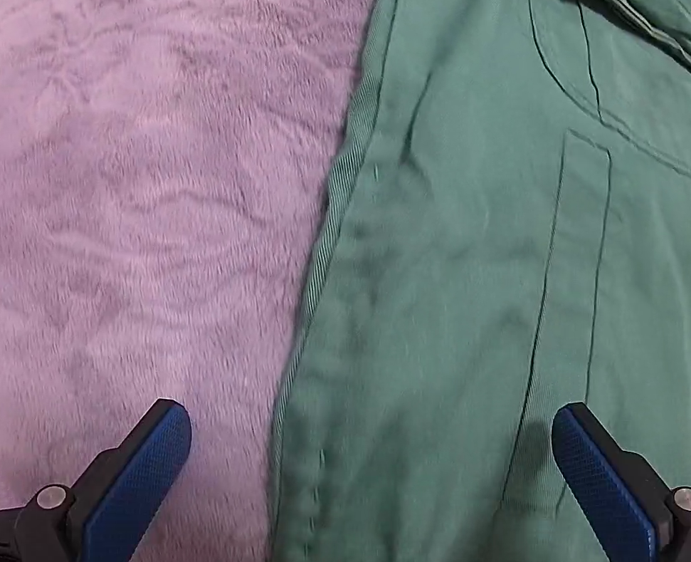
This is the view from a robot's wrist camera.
Checking the green shirt at (566, 248) against the purple blanket at (68, 92), the one with less depth is the purple blanket.
Of the two, the spot at (569, 333) and the spot at (201, 444), the one nearest the camera is the spot at (201, 444).
For the spot at (571, 478) versus the spot at (237, 133), the deeper object is the spot at (237, 133).
The camera depth at the spot at (26, 253) is 11 cm.
Checking the spot at (484, 134) against the spot at (57, 340), the one with less depth is the spot at (57, 340).
The segment joining the purple blanket at (68, 92) and the green shirt at (566, 248) has a length of 18 cm.
